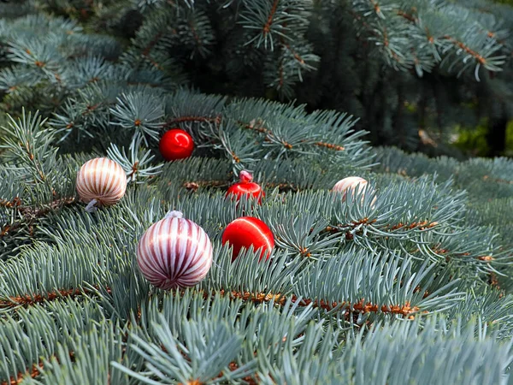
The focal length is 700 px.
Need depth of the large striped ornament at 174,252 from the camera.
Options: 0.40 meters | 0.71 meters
0.40 meters

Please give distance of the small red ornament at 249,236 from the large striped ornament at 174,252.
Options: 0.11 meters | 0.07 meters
0.07 meters

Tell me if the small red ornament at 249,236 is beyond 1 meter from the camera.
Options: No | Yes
No

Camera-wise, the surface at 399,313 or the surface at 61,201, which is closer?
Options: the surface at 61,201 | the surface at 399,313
the surface at 399,313

